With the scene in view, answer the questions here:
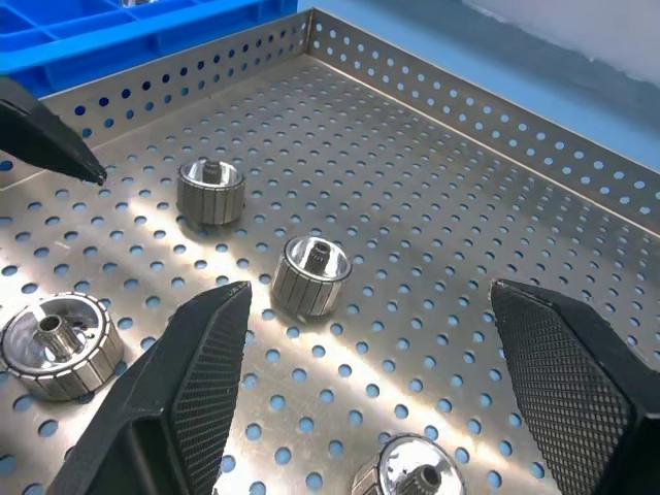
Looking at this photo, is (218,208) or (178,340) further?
(218,208)

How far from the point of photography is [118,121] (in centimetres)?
28.0

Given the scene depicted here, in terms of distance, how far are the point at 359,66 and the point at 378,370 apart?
0.32 meters

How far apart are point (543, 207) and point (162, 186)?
0.993ft

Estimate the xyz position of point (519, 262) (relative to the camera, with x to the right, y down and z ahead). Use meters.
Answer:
(0.138, 0.011, 0.287)

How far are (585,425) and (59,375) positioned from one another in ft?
0.56

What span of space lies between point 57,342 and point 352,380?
130 millimetres

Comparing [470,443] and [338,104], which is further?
[338,104]

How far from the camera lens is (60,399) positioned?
0.544 feet

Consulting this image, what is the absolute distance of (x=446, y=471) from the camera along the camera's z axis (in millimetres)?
152

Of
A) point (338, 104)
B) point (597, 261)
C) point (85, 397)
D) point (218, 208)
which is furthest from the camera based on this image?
point (338, 104)

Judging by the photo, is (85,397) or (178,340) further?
(85,397)

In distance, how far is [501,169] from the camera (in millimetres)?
367

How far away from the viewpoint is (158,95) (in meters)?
0.30

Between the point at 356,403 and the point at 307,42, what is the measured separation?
368 millimetres

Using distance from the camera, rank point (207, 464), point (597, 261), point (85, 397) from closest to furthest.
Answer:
1. point (207, 464)
2. point (85, 397)
3. point (597, 261)

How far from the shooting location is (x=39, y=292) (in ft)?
0.65

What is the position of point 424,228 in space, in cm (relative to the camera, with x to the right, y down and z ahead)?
(7.1, -1.4, 29.1)

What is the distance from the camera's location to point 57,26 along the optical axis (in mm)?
281

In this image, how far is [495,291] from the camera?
0.334 feet

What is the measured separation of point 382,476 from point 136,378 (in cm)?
11.6

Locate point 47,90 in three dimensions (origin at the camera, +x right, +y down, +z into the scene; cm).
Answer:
(-16.5, -9.4, 23.8)

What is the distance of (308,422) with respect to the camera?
185 millimetres
